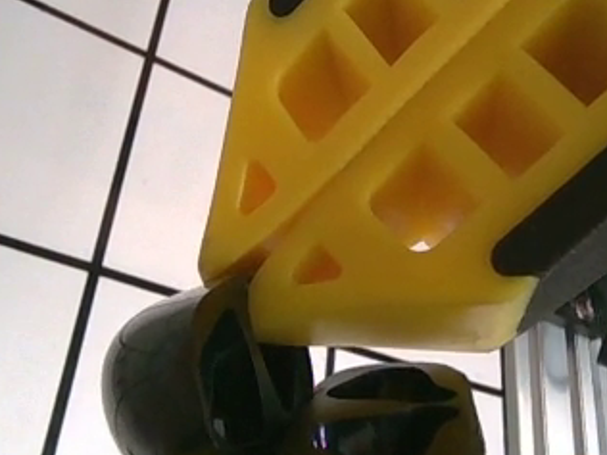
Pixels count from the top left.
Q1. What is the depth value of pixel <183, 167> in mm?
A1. 311 millimeters

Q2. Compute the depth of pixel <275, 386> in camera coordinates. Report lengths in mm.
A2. 88 millimeters

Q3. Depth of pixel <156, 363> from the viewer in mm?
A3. 76 millimeters

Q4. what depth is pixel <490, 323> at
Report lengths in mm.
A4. 86 millimeters

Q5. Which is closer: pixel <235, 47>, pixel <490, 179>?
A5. pixel <490, 179>

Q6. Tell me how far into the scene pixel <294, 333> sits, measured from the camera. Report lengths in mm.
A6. 91 millimeters

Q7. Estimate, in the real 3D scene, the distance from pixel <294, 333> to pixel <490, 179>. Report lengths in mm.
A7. 30 millimeters

